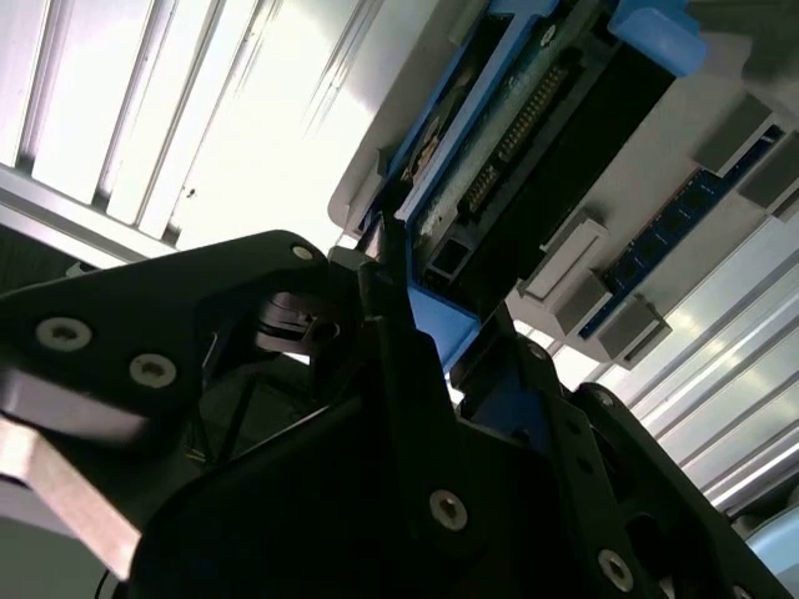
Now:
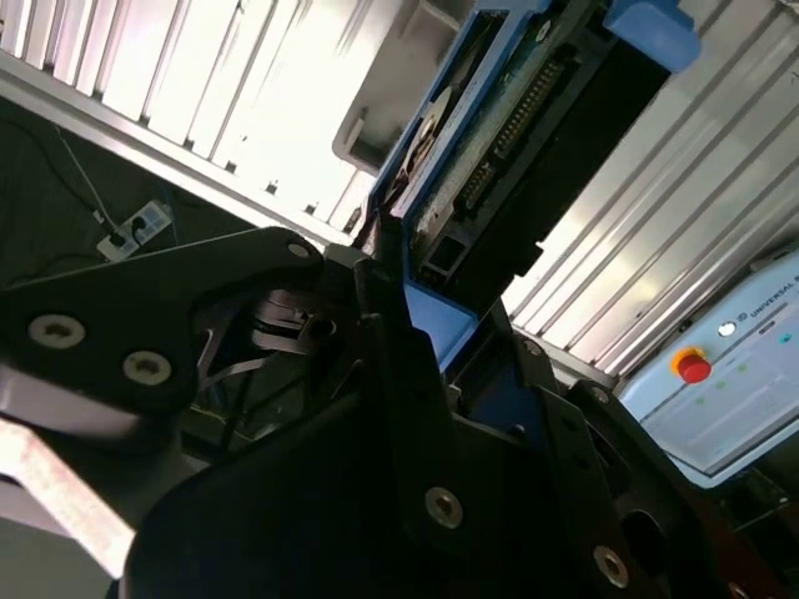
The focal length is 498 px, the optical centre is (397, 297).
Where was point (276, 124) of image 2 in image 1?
[239, 173]
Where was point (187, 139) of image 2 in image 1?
[99, 194]
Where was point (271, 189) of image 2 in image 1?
hidden
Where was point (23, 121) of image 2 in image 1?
out of view
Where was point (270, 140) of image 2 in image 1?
[230, 197]
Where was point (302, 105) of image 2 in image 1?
[281, 144]
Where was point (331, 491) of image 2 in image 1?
on the gripper
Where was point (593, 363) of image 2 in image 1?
hidden
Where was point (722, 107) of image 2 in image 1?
out of view
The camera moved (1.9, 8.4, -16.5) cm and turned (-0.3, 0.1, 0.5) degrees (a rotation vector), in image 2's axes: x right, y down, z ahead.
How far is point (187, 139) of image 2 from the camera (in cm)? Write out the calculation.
Same point in image 1: (99, 194)
Lens distortion: small
Corrected for the turn = (99, 194) rotated by (0.3, -0.1, -0.5) degrees = (97, 194)
Parallax in x = 97 - 187 = -90 px
Pixels from centre = 97 - 397 = -300 px
Depth = (focal length * move right - pixels from centre * move ahead) / parallax = (498 * 1.9 - (-300) * (-16.5)) / (-90) = (946.2 - 4950) / (-90) = -4003.8 / (-90) = 44.5 cm
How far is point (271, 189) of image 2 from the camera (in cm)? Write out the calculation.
Same point in image 1: hidden, so can't triangulate
Depth: about 46.5 cm
